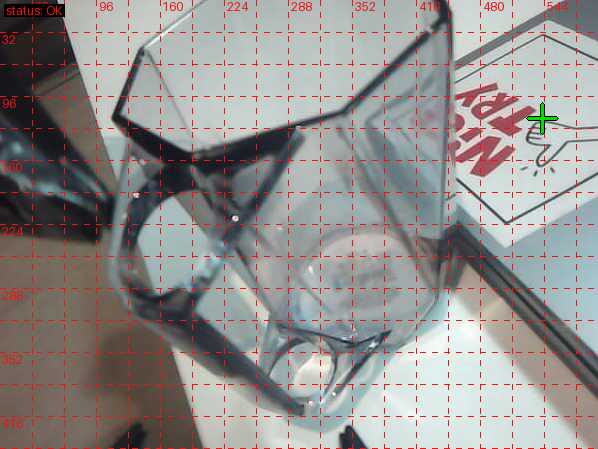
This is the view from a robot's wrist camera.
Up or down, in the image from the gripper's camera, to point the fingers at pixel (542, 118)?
Up.
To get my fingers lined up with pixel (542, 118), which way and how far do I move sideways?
Right by 9.9cm.
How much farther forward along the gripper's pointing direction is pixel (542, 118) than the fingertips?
12.0cm.
